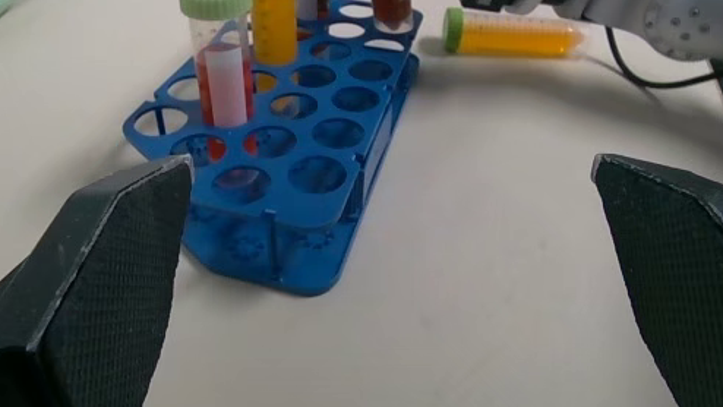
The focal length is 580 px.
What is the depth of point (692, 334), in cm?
7.4
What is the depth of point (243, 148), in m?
0.290
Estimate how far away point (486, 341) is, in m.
0.249
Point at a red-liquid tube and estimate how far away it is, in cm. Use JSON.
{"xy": [221, 57], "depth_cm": 28.2}
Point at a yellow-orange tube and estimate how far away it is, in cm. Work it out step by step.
Pixel: (511, 32)
Endpoints: (444, 29), (577, 47)
Span in pixels = sqrt((577 - 444)^2 + (47 - 29)^2) = 134 px
Physical span: about 10.9 cm
Distance from the camera = focal length * physical span / span in pixels = 580 * 10.9 / 134 = 47.2 cm
